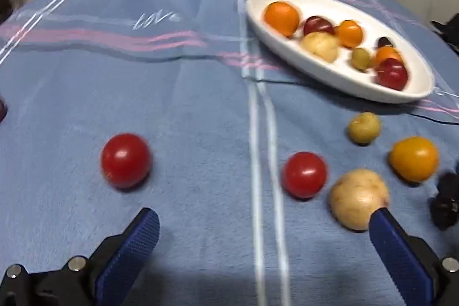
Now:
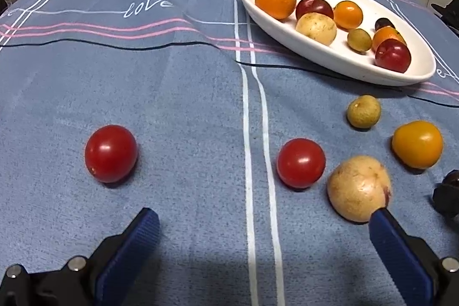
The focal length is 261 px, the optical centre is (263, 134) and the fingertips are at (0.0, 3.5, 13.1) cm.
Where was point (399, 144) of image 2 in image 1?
[397, 158]
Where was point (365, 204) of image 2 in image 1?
[365, 213]
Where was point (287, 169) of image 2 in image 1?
[293, 179]
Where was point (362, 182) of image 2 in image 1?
[362, 193]
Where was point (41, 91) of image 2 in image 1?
[53, 96]
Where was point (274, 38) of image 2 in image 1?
[280, 56]
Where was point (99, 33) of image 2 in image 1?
[110, 43]
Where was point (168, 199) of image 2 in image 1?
[181, 205]
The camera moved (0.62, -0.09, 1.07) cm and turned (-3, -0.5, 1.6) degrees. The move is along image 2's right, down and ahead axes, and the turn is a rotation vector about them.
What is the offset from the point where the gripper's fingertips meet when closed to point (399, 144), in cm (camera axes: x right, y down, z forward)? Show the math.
In image 1: (397, 158)
Lens distortion: too large to triangulate
Depth ≈ 17.7 cm
Right of the camera ≈ 10.3 cm
Down from the camera ≈ 0.7 cm
From the fingertips = (right, down, depth) - fingertips = (10.3, 0.7, 17.7) - (0.0, 3.5, 13.1) = (10.3, -2.8, 4.6) cm
Between the fingers? no
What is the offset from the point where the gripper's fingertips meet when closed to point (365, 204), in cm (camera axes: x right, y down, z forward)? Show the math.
In image 1: (365, 213)
Lens distortion: too large to triangulate
Depth ≈ 13.1 cm
Right of the camera ≈ 5.6 cm
Down from the camera ≈ 3.8 cm
From the fingertips = (right, down, depth) - fingertips = (5.6, 3.8, 13.1) - (0.0, 3.5, 13.1) = (5.6, 0.3, 0.0) cm
Between the fingers? no
